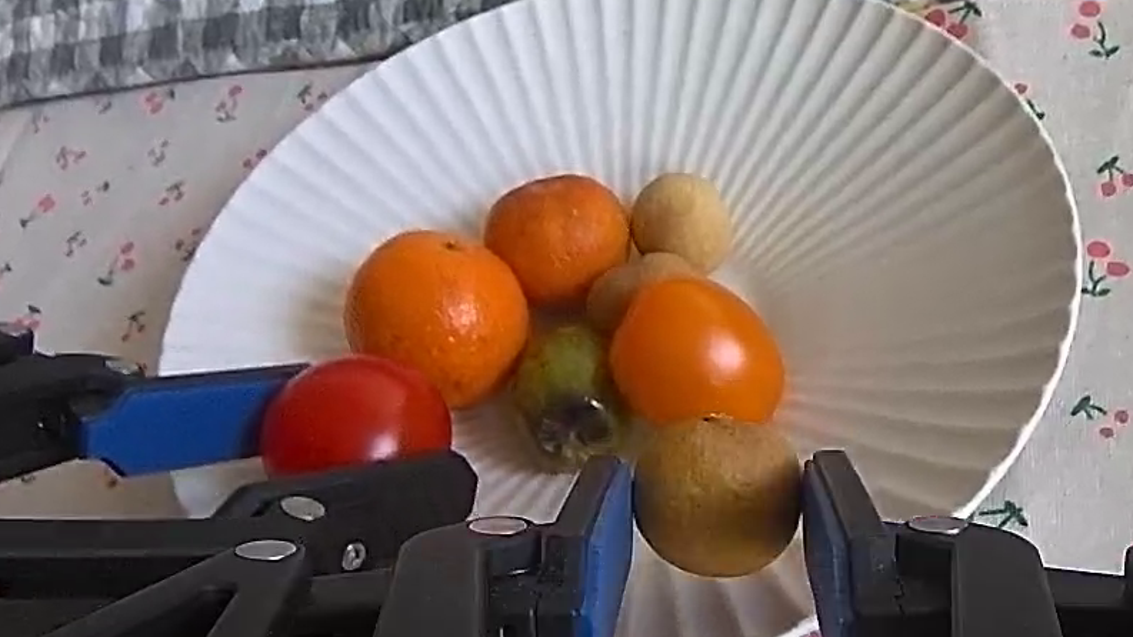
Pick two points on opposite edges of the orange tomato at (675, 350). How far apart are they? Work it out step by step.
Physical span ≈ 3.6 cm
Endpoints: (609, 351), (779, 349)
Apparent span = √((779 − 609)² + (351 − 349)²) = 170 px
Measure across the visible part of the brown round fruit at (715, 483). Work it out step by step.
Physical span ≈ 2.1 cm
Endpoints: (715, 419), (715, 579)
Apparent span = 579 − 419 = 160 px
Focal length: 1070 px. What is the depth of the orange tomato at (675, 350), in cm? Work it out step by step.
Distance from the camera = focal length × physical span / apparent span = 1070 × 3.6 / 170 = 22.7 cm
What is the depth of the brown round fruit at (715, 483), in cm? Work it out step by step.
Distance from the camera = focal length × physical span / apparent span = 1070 × 2.1 / 160 = 14.0 cm
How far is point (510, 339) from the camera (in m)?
0.24
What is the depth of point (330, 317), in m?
0.26
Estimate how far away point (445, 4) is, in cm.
36.7
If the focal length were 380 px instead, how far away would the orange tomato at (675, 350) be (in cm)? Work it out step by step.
Distance from the camera = focal length × physical span / apparent span = 380 × 3.6 / 170 = 8.0 cm
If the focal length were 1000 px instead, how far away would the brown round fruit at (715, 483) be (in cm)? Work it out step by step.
Distance from the camera = focal length × physical span / apparent span = 1000 × 2.1 / 160 = 13.1 cm
